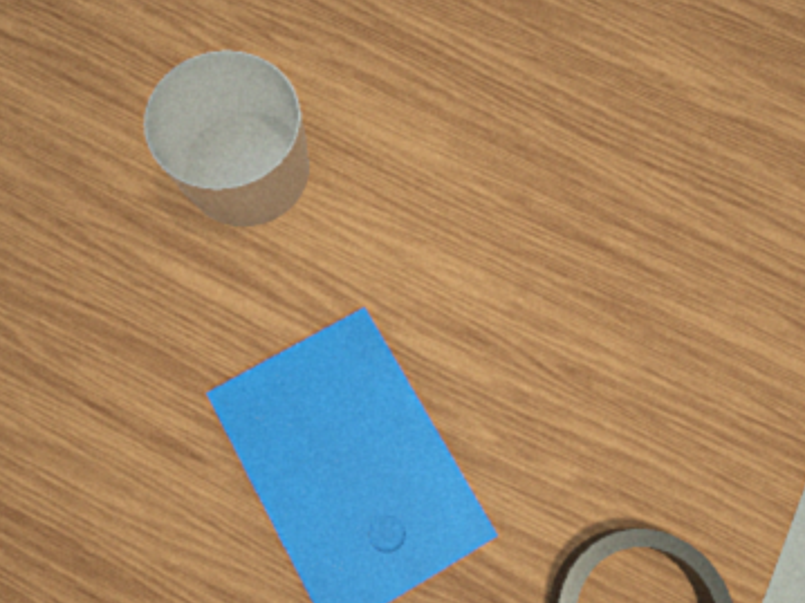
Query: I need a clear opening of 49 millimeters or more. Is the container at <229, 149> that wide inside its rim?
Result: yes
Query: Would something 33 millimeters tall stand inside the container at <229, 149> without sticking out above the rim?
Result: yes
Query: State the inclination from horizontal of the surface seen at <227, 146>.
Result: 0 deg
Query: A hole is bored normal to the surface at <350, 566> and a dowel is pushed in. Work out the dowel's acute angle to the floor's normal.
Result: 0 deg
